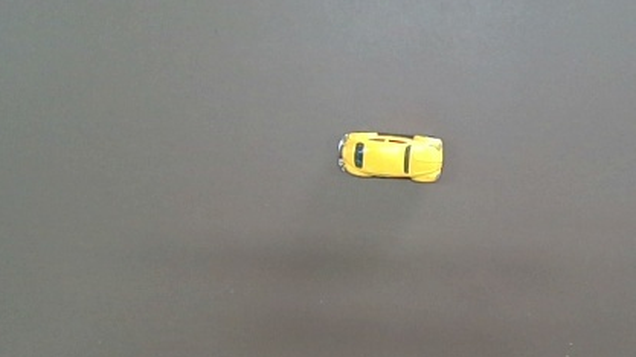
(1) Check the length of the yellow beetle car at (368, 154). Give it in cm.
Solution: About 10.7 centimeters.
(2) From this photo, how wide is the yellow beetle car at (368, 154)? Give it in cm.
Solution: About 4.4 centimeters.
